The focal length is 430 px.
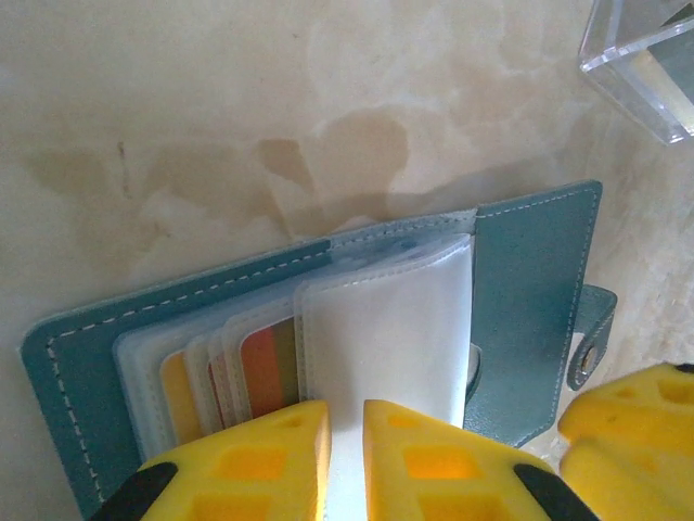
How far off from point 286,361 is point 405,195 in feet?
0.168

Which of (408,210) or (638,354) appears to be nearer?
(408,210)

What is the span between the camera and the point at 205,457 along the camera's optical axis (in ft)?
0.216

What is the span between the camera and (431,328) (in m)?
0.105

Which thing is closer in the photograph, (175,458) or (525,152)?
(175,458)

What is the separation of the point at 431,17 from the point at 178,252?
0.076 metres

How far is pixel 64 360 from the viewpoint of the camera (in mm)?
69

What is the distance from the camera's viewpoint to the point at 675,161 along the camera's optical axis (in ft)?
0.713

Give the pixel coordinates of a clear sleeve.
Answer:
(385, 326)

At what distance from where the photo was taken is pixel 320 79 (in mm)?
85

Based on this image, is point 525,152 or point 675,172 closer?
point 525,152

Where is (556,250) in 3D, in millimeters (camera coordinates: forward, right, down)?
(139, 71, -5)

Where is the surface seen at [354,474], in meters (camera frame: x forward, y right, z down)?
(0.102, 0.003, 0.050)

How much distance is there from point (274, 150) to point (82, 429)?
2.39 inches

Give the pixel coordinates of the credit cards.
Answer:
(266, 375)

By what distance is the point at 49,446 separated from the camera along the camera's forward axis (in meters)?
0.073

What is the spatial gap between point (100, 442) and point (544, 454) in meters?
0.224

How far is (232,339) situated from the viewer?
77 millimetres

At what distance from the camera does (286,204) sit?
0.289 ft
